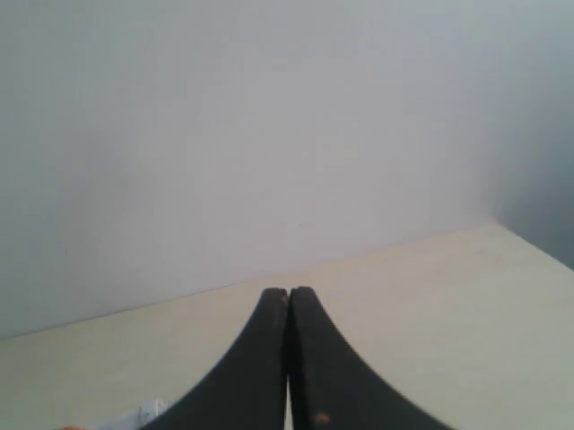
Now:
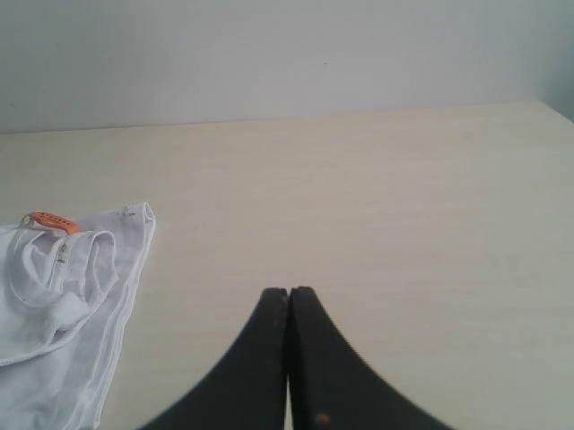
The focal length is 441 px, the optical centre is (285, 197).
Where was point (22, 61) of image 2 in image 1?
[39, 274]
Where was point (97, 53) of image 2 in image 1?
[104, 256]
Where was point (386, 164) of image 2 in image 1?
[372, 315]
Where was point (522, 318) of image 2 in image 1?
out of view
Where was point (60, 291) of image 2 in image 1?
out of view
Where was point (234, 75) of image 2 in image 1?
[226, 251]
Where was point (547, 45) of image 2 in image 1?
[489, 180]
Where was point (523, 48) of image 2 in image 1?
[469, 186]
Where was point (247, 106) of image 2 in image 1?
[241, 273]
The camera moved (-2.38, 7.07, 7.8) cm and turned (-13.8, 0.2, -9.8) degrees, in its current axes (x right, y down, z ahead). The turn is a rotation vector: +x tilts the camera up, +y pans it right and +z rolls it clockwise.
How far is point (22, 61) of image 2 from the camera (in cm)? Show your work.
Same point in image 1: (39, 274)
Lens distortion: small
Corrected for the turn = (39, 274) rotated by (13.8, -0.2, 9.8) degrees = (37, 124)
Disparity in y = 124 - 61 = 63 px
Pixels from centre = 124 - 197 = -73 px
Depth = (focal length * move down - pixels from centre * move ahead) / disparity = (441 * 7.07 - (-73) * 7.8) / 63 = (3117.87 - (-569.4)) / 63 = 3687.27 / 63 = 58.5 cm
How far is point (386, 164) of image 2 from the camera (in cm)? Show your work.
Same point in image 1: (372, 315)
Lens distortion: small
Corrected for the turn = (372, 315) rotated by (13.8, -0.2, 9.8) degrees = (356, 219)
Disparity in y = 219 - 164 = 55 px
Pixels from centre = 219 - 197 = 22 px
Depth = (focal length * move down - pixels from centre * move ahead) / disparity = (441 * 7.07 - 22 * 7.8) / 55 = (3117.87 - 171.6) / 55 = 2946.27 / 55 = 53.6 cm
